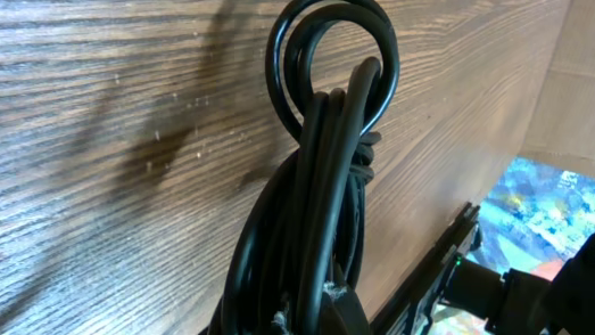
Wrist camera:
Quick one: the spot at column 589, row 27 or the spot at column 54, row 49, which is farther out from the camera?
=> The spot at column 589, row 27, I'd say.
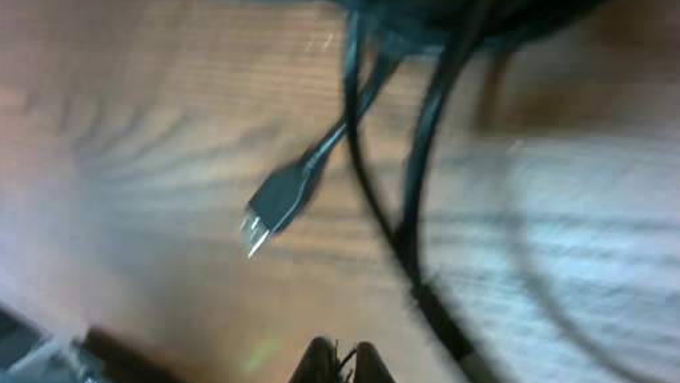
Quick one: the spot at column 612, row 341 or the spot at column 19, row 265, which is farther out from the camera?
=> The spot at column 19, row 265, I'd say.
